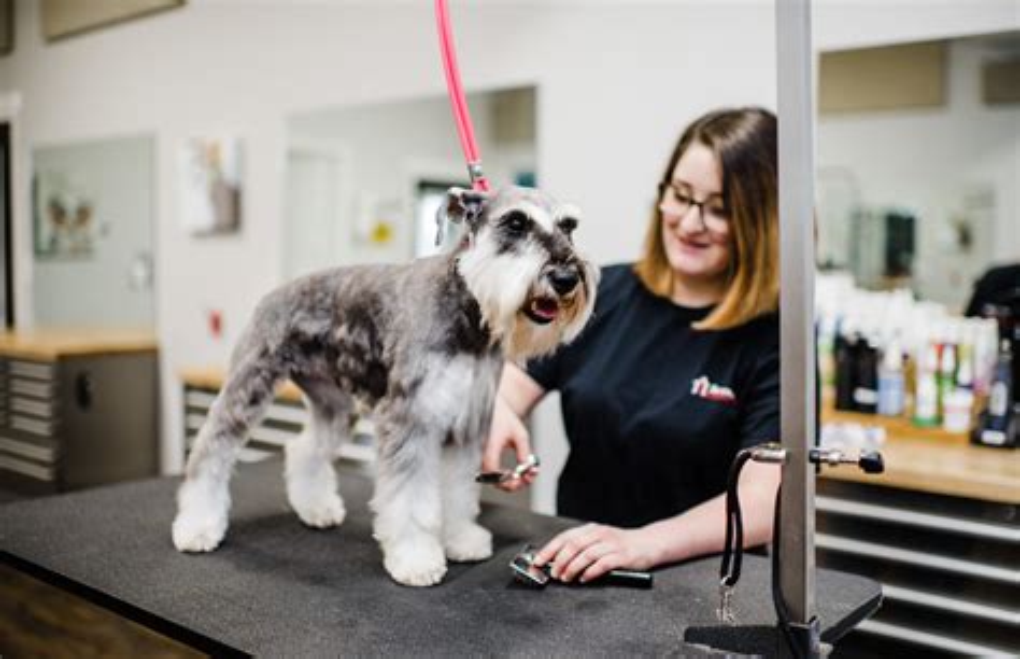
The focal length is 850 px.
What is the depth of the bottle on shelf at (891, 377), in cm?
245.5
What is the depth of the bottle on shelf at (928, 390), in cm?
237.9
